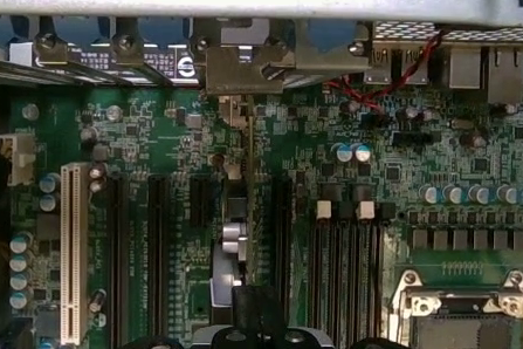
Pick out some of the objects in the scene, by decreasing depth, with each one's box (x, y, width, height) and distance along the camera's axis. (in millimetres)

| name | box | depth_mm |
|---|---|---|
| black memory slot | [344, 221, 18, 127] | 233 |
| black memory slot | [366, 224, 17, 113] | 232 |
| black memory slot | [328, 225, 16, 124] | 232 |
| black memory slot | [308, 224, 20, 105] | 232 |
| black memory slot | [190, 174, 23, 53] | 227 |
| blue capacitor | [37, 173, 24, 20] | 225 |
| blue capacitor | [39, 193, 20, 19] | 225 |
| black memory slot | [147, 174, 24, 161] | 225 |
| blue capacitor | [333, 143, 20, 20] | 225 |
| blue capacitor | [352, 143, 20, 20] | 224 |
| black memory slot | [271, 176, 22, 145] | 223 |
| white expansion slot | [61, 163, 28, 182] | 218 |

